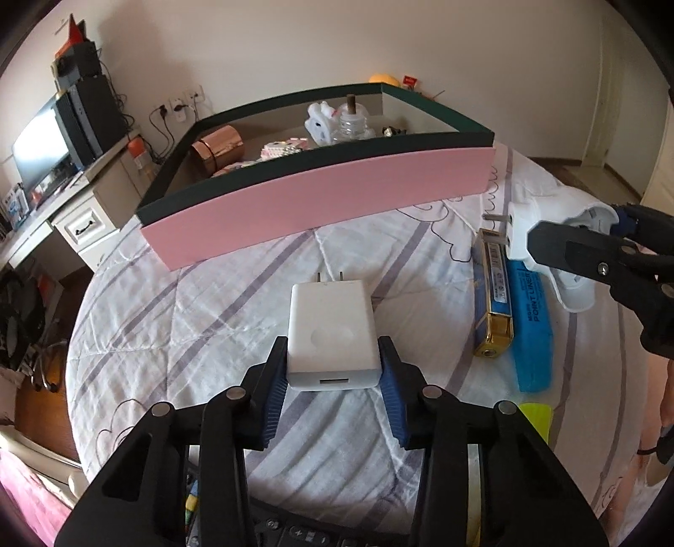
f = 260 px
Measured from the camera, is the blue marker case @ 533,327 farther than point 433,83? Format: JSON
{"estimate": false}

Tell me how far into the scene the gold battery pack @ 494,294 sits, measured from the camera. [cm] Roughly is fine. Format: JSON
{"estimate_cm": 11}

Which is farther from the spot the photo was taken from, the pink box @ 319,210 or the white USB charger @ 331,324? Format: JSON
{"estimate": "pink box"}

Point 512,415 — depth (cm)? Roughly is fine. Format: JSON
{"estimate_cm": 6}

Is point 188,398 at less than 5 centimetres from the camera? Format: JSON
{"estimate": false}

